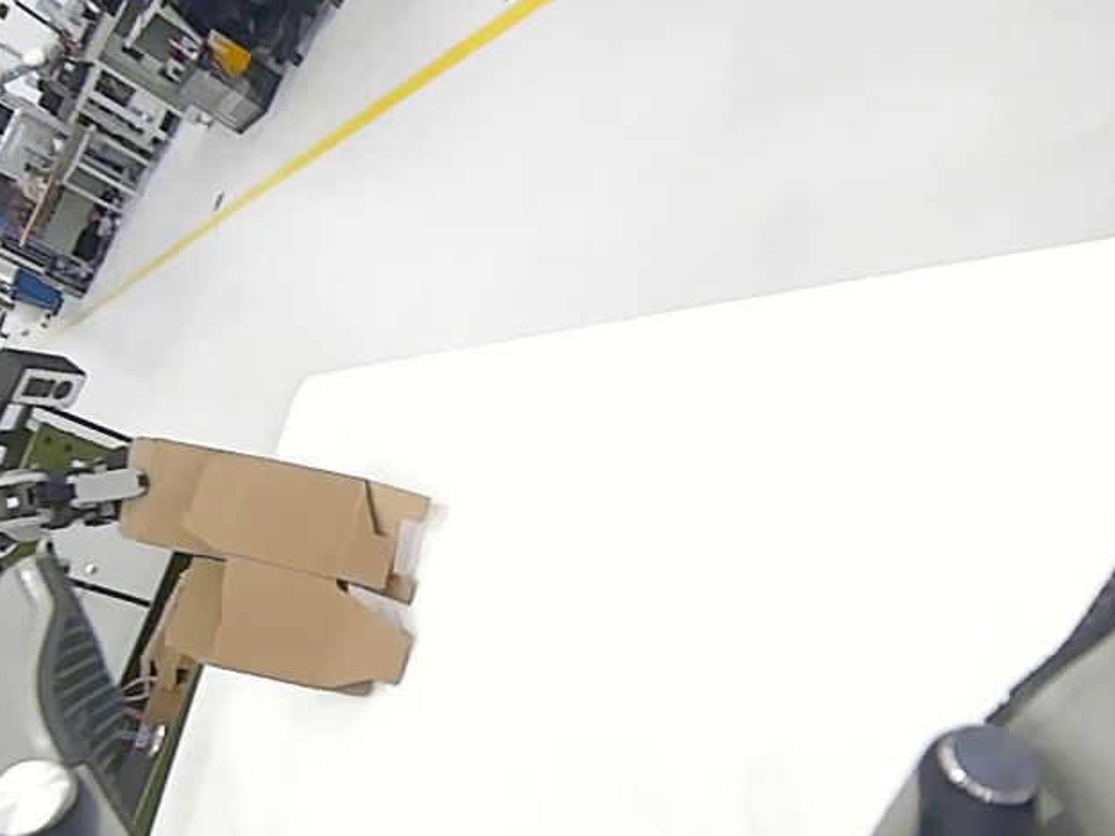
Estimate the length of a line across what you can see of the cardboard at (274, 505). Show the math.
True span: about 7.4 cm
Endpoints: (262, 563), (284, 462)
Apparent span = sqrt((284 - 262)^2 + (563 - 462)^2) = 103 px
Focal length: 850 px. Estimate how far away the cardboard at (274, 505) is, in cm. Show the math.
Depth = focal length * true span / apparent span = 850 * 7.4 / 103 = 61.1 cm
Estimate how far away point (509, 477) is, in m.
0.563
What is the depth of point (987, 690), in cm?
29.4
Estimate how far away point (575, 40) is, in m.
1.950
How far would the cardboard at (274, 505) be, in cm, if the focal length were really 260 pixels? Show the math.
Depth = focal length * true span / apparent span = 260 * 7.4 / 103 = 18.7 cm
